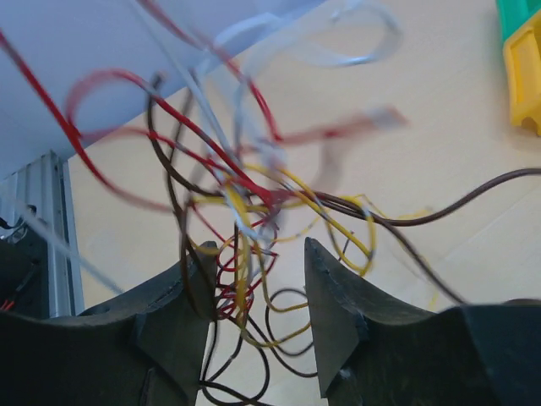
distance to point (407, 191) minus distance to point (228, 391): 5.9 cm
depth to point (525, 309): 3.4 cm
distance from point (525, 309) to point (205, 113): 50.1 cm
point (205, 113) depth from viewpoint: 49.6 cm
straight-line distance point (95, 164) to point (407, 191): 46.7 cm
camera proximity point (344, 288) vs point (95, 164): Point (344, 288)
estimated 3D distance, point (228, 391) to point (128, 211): 27.0 cm
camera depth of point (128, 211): 42.8 cm
